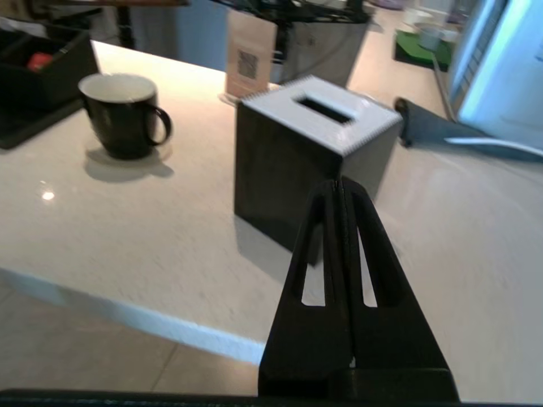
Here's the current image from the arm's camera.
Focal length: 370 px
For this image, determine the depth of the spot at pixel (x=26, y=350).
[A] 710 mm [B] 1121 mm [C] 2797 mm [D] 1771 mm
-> B
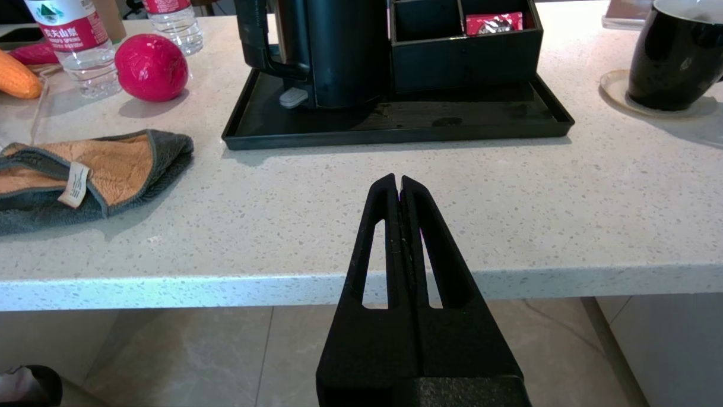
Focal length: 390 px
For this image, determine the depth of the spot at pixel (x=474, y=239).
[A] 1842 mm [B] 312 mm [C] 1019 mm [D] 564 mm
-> B
